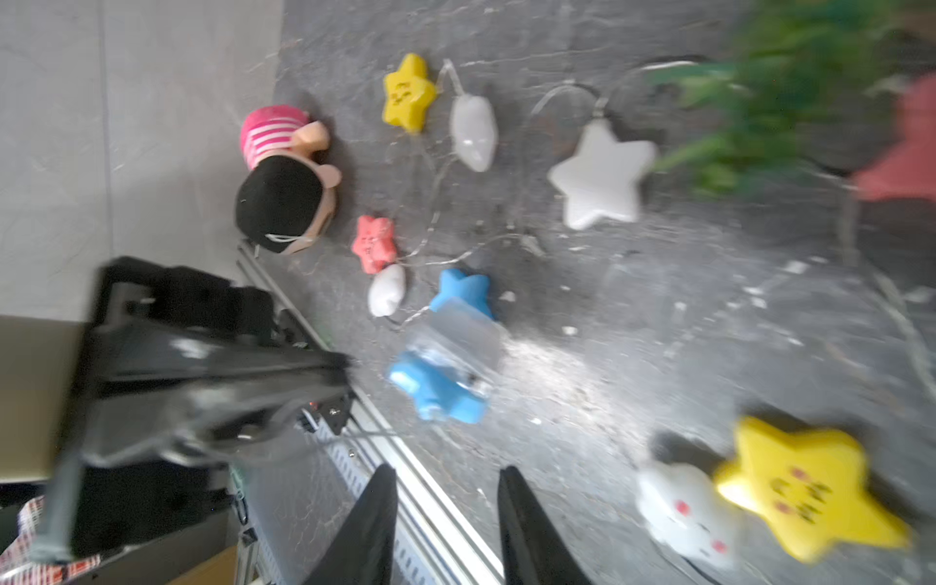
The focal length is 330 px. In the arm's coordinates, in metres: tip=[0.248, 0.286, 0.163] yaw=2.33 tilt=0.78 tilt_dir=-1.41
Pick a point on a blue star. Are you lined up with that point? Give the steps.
Blue star: at (463, 287)
Where the gripper would land, going straight down: (604, 366)
Offset right in the image ≈ -0.103 m
Offset up in the image ≈ 0.045 m
Image right, in the arm's axes = (cos(yaw), sin(yaw)) = (cos(2.33), sin(2.33)) = (-0.688, 0.725)
Image up, in the arm's axes = (-sin(yaw), cos(yaw)) = (-0.725, -0.688)
Move = offset right × image right + offset up × image up = -0.103 × (-0.688, 0.725) + 0.045 × (-0.725, -0.688) = (0.038, -0.106) m
Goal = tip + move = (0.248, 0.286) + (0.038, -0.106) = (0.286, 0.180) m
Distance to move = √(0.038² + (-0.106)²) = 0.113 m
Lined up (within 0.02 m)? 0.113 ≥ 0.02, so no
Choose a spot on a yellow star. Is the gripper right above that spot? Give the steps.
Yellow star: at (411, 92)
Where the gripper would land, going straight down: (604, 366)
Offset right in the image ≈ -0.157 m
Offset up in the image ≈ 0.203 m
Image right, in the arm's axes = (cos(yaw), sin(yaw)) = (cos(2.33), sin(2.33)) = (-0.688, 0.725)
Image up, in the arm's axes = (-sin(yaw), cos(yaw)) = (-0.725, -0.688)
Move = offset right × image right + offset up × image up = -0.157 × (-0.688, 0.725) + 0.203 × (-0.725, -0.688) = (-0.039, -0.253) m
Goal = tip + move = (0.248, 0.286) + (-0.039, -0.253) = (0.209, 0.033) m
Distance to move = √((-0.039)² + (-0.253)²) = 0.256 m
Lined up (within 0.02 m)? 0.256 ≥ 0.02, so no
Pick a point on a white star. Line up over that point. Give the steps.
White star: at (596, 177)
Where the gripper would land, going straight down: (604, 366)
Offset right in the image ≈ -0.002 m
Offset up in the image ≈ 0.110 m
Image right, in the arm's axes = (cos(yaw), sin(yaw)) = (cos(2.33), sin(2.33)) = (-0.688, 0.725)
Image up, in the arm's axes = (-sin(yaw), cos(yaw)) = (-0.725, -0.688)
Move = offset right × image right + offset up × image up = -0.002 × (-0.688, 0.725) + 0.110 × (-0.725, -0.688) = (-0.078, -0.077) m
Goal = tip + move = (0.248, 0.286) + (-0.078, -0.077) = (0.170, 0.209) m
Distance to move = √((-0.078)² + (-0.077)²) = 0.110 m
Lined up before the move (within 0.02 m)? 0.110 ≥ 0.02, so no
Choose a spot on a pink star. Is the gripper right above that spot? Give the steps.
Pink star: at (375, 248)
Where the gripper would land, going straight down: (604, 366)
Offset right in the image ≈ -0.216 m
Offset up in the image ≈ 0.079 m
Image right, in the arm's axes = (cos(yaw), sin(yaw)) = (cos(2.33), sin(2.33)) = (-0.688, 0.725)
Image up, in the arm's axes = (-sin(yaw), cos(yaw)) = (-0.725, -0.688)
Move = offset right × image right + offset up × image up = -0.216 × (-0.688, 0.725) + 0.079 × (-0.725, -0.688) = (0.091, -0.211) m
Goal = tip + move = (0.248, 0.286) + (0.091, -0.211) = (0.339, 0.075) m
Distance to move = √(0.091² + (-0.211)²) = 0.230 m
Lined up (within 0.02 m)? 0.230 ≥ 0.02, so no
